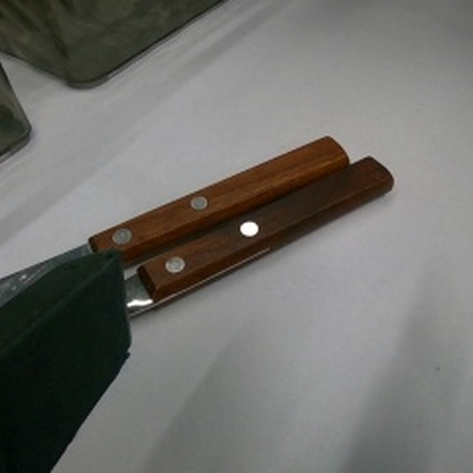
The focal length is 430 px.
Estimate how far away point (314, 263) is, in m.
0.148
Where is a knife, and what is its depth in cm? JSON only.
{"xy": [138, 237], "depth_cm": 13.7}
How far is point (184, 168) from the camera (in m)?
0.169
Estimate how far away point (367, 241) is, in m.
0.156
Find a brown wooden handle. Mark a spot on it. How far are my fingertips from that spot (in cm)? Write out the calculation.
Where the fingertips would meet: at (333, 265), depth ≈ 11.4 cm
Brown wooden handle: at (302, 211), depth ≈ 15.0 cm
Forward = object depth − fingertip depth = 15.0 − 11.4 = 3.6 cm
Right of the fingertips ≈ -0.8 cm
Down from the fingertips ≈ -1.6 cm
Total distance = √(forward² + right² + down²) = √(3.6² + (-0.8)² + (-1.6)²) = 4.0 cm
